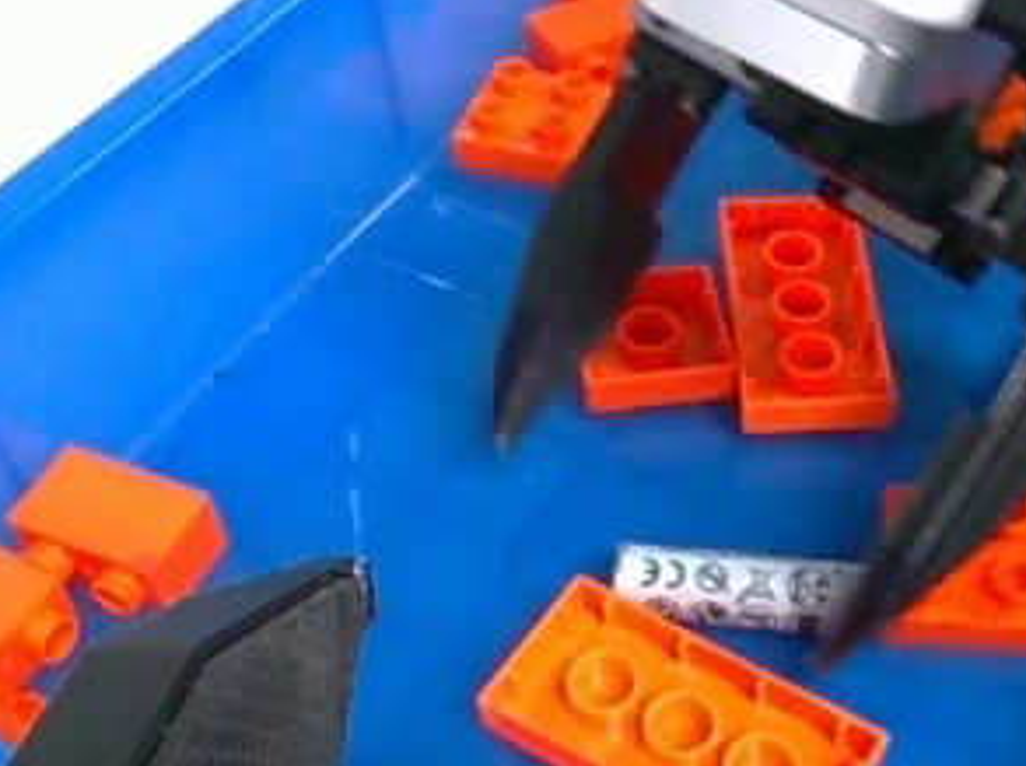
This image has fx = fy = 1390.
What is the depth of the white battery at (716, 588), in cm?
23.8
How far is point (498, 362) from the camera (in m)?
0.259
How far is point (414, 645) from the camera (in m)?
0.239
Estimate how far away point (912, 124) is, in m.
0.206
